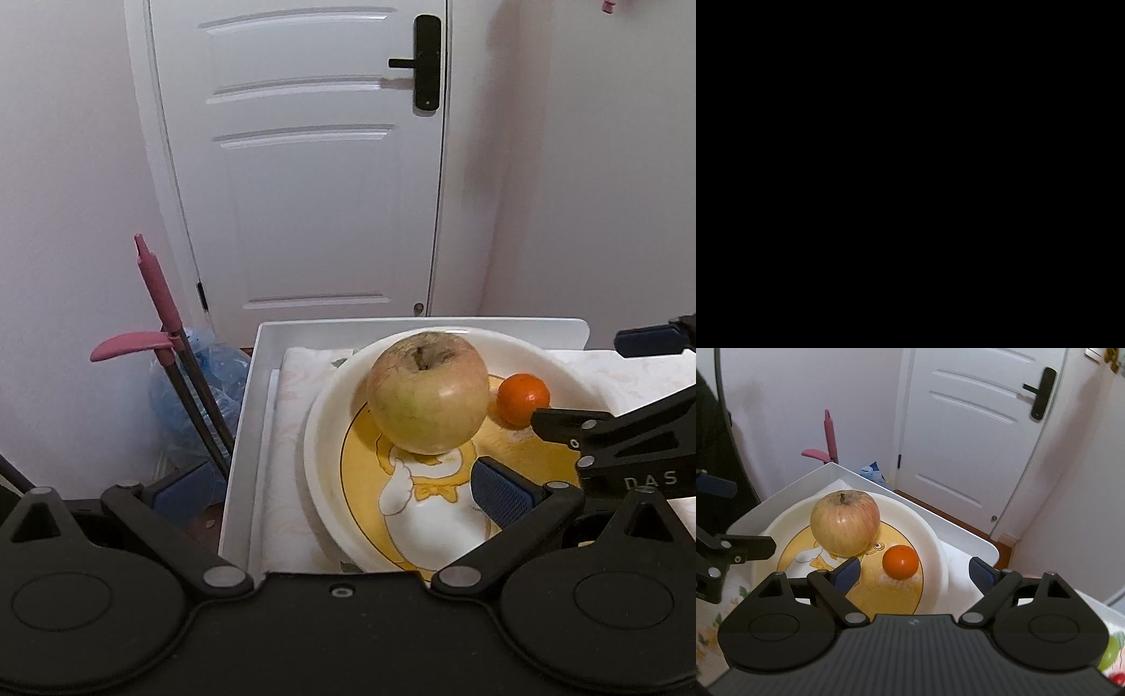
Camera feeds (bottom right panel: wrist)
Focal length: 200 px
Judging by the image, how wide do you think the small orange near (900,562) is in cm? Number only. 3.7
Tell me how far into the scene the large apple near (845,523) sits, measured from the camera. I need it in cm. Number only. 16.9
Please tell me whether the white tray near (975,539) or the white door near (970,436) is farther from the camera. white door
